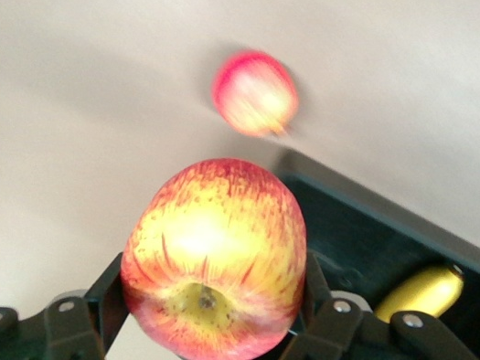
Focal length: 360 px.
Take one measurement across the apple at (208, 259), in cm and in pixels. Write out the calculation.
Real size ≈ 6.6 cm
Edges: (122, 259), (305, 259)
Size in pixels = 305 − 122 = 183 px
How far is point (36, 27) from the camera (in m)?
0.388
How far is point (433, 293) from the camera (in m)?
0.387
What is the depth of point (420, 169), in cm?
38.5
